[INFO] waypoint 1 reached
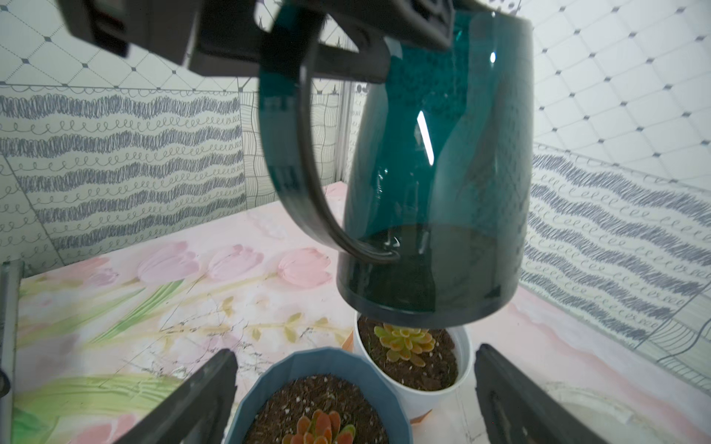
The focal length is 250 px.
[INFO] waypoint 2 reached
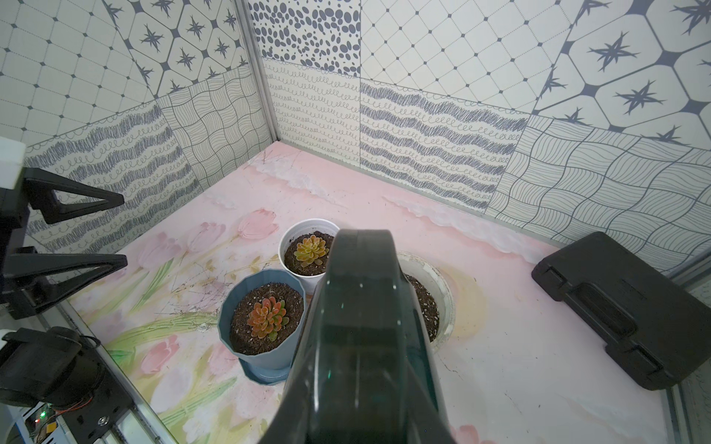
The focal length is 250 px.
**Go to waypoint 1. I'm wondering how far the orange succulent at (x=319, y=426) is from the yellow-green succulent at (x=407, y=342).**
approximately 11.3 centimeters

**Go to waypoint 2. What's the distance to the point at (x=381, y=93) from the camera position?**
approximately 66.7 centimeters

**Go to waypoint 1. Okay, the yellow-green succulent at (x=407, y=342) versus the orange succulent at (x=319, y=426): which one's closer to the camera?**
the orange succulent

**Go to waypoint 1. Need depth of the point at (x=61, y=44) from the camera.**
approximately 35.9 centimeters

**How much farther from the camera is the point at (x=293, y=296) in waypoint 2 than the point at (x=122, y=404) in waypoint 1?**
16.4 centimeters

